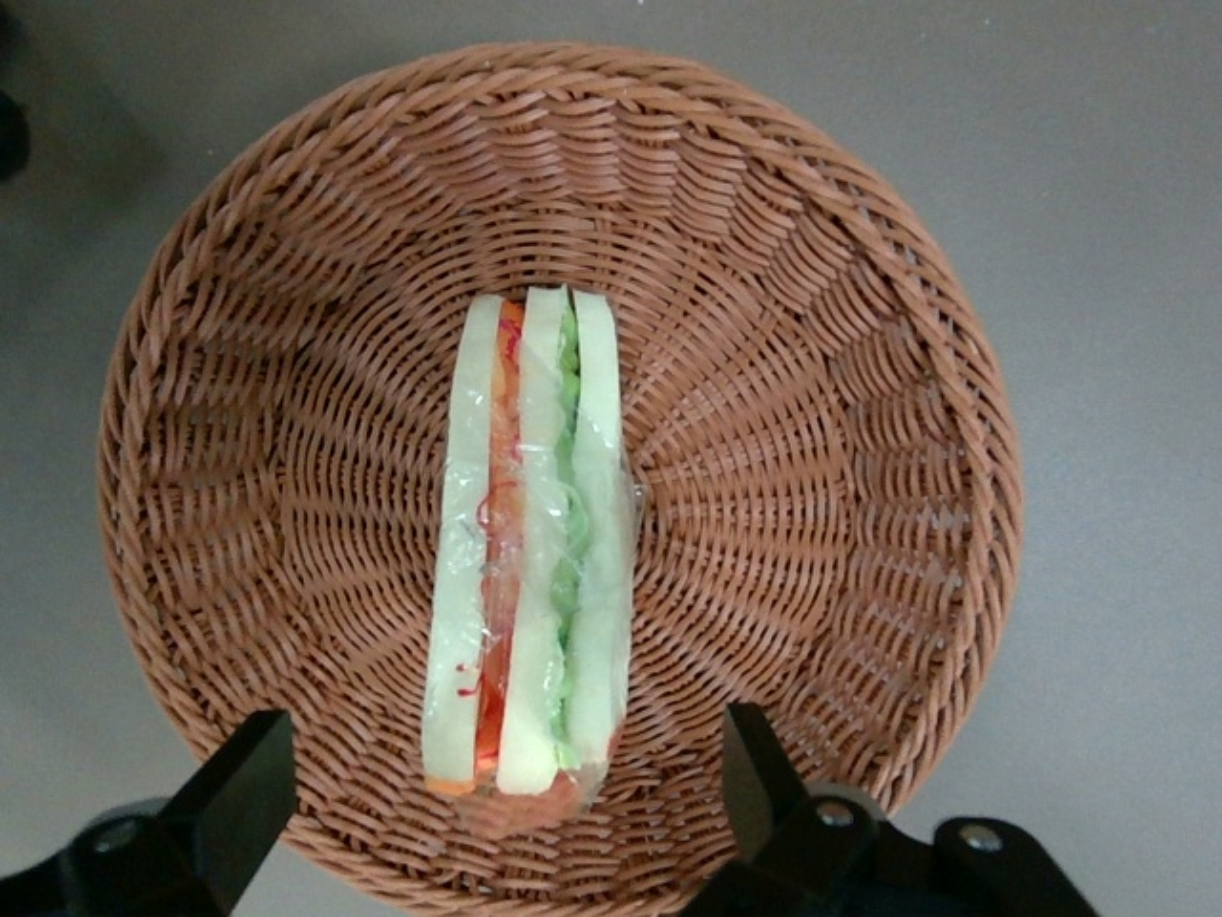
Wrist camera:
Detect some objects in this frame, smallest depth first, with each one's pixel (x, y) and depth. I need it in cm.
- wrapped sandwich: [526, 700]; 17.8 cm
- brown wicker basket: [821, 436]; 26.1 cm

